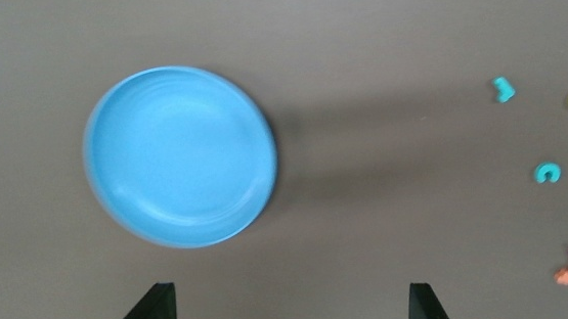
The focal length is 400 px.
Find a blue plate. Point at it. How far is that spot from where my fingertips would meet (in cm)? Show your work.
Where the fingertips would meet: at (293, 291), depth ≈ 16.4 cm
Blue plate: at (179, 151), depth ≈ 43.0 cm
Ahead = object depth - fingertip depth = 43.0 - 16.4 = 26.6 cm
Right of the fingertips ≈ -14.0 cm
Down from the fingertips ≈ -5.1 cm
Straight-line distance = sqrt(ahead^2 + right^2 + down^2) = sqrt(26.6^2 + (-14.0)^2 + (-5.1)^2) = 30.5 cm
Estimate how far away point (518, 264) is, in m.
0.47
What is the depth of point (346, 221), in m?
0.46
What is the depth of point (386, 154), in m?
0.44
